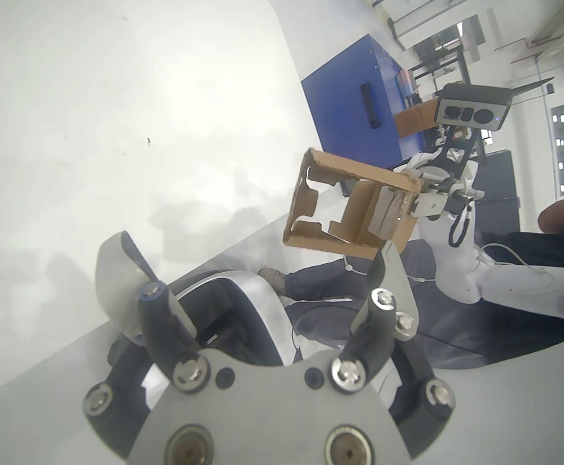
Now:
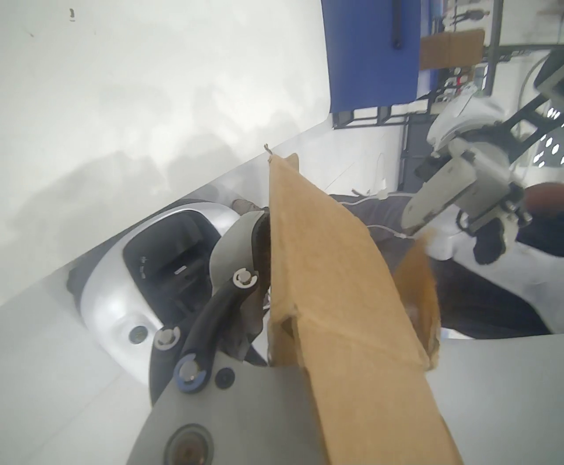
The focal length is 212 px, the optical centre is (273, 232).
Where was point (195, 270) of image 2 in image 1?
[225, 338]
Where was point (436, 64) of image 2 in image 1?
[413, 131]
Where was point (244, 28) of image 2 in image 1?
[256, 137]
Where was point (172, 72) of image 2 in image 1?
[210, 170]
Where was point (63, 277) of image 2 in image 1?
[104, 352]
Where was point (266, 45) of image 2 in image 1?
[273, 144]
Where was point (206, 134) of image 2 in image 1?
[234, 208]
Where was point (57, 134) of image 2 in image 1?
[136, 214]
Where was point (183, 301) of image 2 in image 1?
hidden
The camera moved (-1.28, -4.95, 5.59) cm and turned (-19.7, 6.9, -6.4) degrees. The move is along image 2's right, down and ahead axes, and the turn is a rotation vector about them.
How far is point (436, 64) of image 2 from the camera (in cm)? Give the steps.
Same point in image 1: (413, 131)
Lens distortion: too large to triangulate
Depth ≈ 57.1 cm
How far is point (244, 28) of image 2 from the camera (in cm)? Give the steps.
Same point in image 1: (256, 137)
Lens distortion: too large to triangulate
Depth ≈ 31.6 cm
